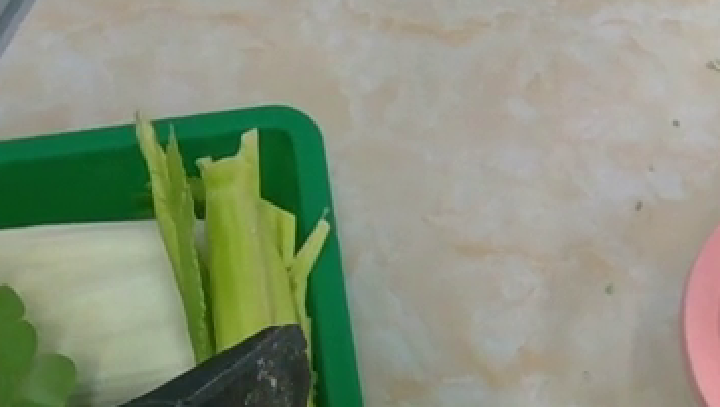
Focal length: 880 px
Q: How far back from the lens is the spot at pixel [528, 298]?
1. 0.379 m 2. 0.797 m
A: 1
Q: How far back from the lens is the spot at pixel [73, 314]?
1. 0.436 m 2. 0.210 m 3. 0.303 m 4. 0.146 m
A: 3
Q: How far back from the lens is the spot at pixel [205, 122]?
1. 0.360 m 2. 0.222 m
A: 1
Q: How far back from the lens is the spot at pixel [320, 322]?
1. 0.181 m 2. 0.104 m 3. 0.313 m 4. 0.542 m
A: 3
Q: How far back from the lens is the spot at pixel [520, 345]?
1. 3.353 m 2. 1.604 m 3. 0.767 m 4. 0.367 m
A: 4
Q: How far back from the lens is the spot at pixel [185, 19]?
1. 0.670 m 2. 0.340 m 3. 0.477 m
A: 3
